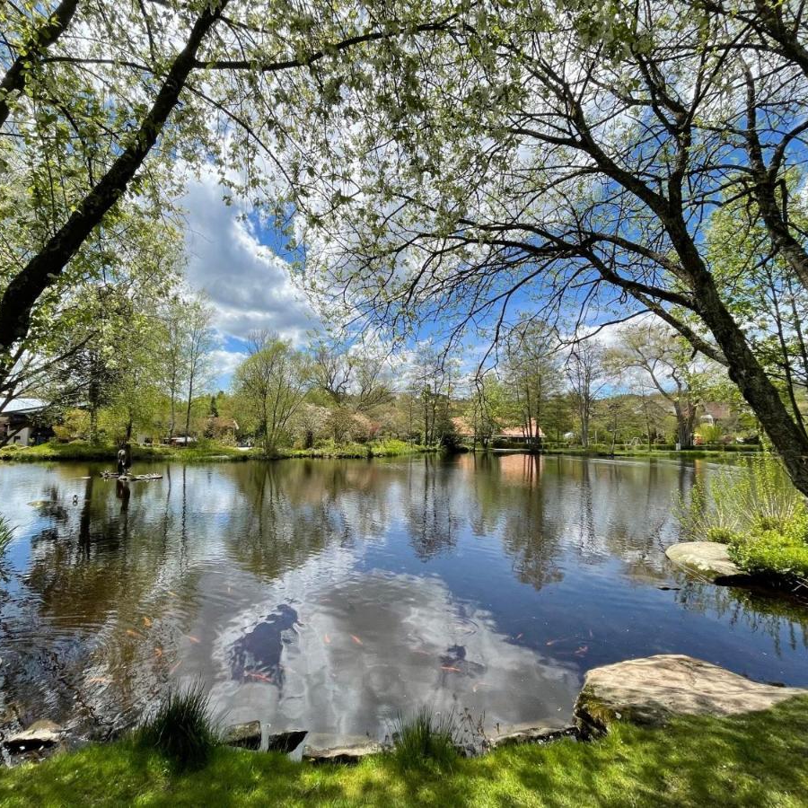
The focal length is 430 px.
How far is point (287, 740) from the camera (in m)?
4.418
